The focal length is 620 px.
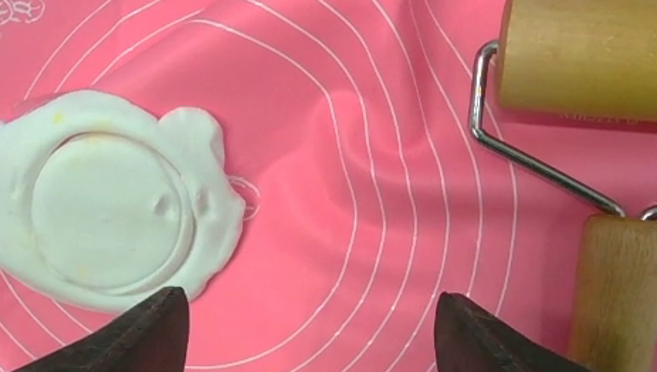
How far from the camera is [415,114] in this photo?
0.23 m

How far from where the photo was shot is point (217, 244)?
0.25m

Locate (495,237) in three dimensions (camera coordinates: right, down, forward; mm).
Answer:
(62, 19, 226)

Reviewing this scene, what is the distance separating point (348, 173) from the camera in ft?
0.79

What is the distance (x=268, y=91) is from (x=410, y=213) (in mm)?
70

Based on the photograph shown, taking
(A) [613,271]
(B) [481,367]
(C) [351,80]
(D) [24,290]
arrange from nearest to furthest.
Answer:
1. (B) [481,367]
2. (A) [613,271]
3. (C) [351,80]
4. (D) [24,290]

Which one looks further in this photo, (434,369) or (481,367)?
(434,369)

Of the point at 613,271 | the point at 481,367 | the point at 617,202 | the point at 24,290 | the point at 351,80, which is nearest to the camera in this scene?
the point at 481,367

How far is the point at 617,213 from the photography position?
8.14 inches

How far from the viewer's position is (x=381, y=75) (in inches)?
9.13

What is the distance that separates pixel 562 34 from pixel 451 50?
0.170ft

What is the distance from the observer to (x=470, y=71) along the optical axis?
22.9 cm

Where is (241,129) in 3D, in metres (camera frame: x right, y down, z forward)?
(-0.033, -0.021, 0.239)

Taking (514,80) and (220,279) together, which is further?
(220,279)

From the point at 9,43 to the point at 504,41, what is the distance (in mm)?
220

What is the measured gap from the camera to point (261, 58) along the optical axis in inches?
8.89

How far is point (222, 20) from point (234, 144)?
0.05m

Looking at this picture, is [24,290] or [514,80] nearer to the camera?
[514,80]

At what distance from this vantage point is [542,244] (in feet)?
0.73

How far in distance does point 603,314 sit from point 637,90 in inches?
2.75

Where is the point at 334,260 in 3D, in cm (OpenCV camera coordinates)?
(0.2, 3.0, 24.2)

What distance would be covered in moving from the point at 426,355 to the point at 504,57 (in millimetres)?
112

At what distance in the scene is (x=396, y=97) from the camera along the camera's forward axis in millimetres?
234
